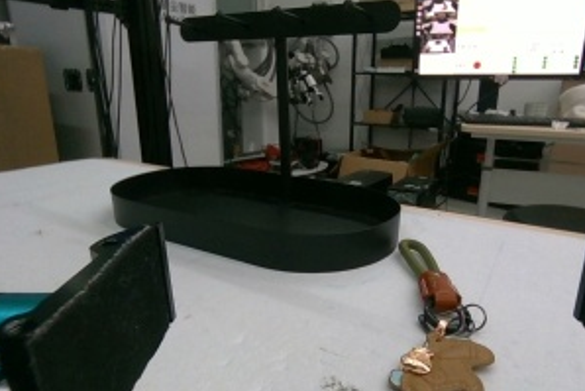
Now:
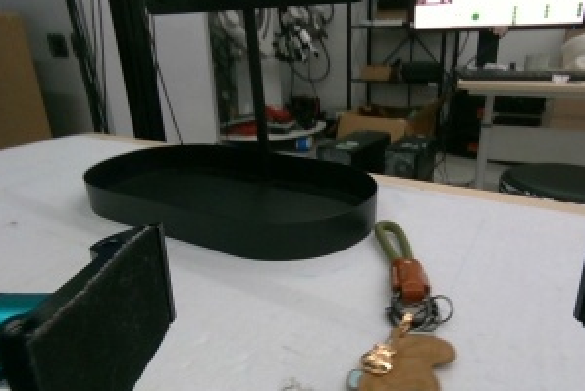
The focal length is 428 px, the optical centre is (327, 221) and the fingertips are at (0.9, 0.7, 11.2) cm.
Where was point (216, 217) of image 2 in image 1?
[246, 228]
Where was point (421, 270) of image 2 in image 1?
[450, 282]
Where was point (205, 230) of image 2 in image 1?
[233, 243]
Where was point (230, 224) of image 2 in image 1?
[260, 236]
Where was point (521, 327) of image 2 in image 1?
[554, 336]
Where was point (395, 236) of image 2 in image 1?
[419, 253]
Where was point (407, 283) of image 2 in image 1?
[439, 292]
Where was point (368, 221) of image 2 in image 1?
[391, 239]
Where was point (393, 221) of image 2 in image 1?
[416, 239]
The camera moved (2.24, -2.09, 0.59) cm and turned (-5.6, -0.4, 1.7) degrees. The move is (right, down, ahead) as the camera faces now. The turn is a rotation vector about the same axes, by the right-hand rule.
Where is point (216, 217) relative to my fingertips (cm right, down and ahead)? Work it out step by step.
Match in image 1: (246, 228)
Lens distortion: small
Without the rotation = (246, 228) rotated by (5.6, 0.4, -1.7) degrees = (248, 188)
Shift in x = 248 - 216 = 32 px
Pixels from centre = 248 - 327 = -79 px
Depth = (focal length * move right - pixels from centre * move ahead) / shift = (428 * 2.24 - (-79) * 0.59) / 32 = (958.72 - (-46.61)) / 32 = 1005.33 / 32 = 31.4 cm
Right of the camera = (x - centre x) * depth / focal length = (216 - 327) * 31.4 / 428 = -8.1 cm
Down from the camera = (y - centre y) * depth / focal length = (217 - 221) * 31.4 / 428 = -0.3 cm
Offset = (right, down, depth) - fingertips = (-8.1, -0.3, 31.4) - (0.9, 0.7, 11.2) = (-9.0, -1.0, 20.2) cm
Between the fingers? no
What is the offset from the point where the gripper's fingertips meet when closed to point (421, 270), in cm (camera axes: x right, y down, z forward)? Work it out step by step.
Match in image 1: (450, 282)
Lens distortion: small
Without the rotation = (450, 282) rotated by (5.6, 0.4, -1.7) degrees = (453, 236)
Shift in y = 236 - 270 = -34 px
Pixels from centre = 236 - 221 = 15 px
Depth = (focal length * move down - pixels from centre * move ahead) / shift = (428 * (-2.09) - 15 * 0.59) / (-34) = (-894.52 - 8.85) / (-34) = -903.37 / (-34) = 26.6 cm
Right of the camera = (x - centre x) * depth / focal length = (421 - 327) * 26.6 / 428 = 5.8 cm
Down from the camera = (y - centre y) * depth / focal length = (270 - 221) * 26.6 / 428 = 3.0 cm
Offset = (right, down, depth) - fingertips = (5.8, 3.0, 26.6) - (0.9, 0.7, 11.2) = (4.9, 2.3, 15.4) cm
Between the fingers? no
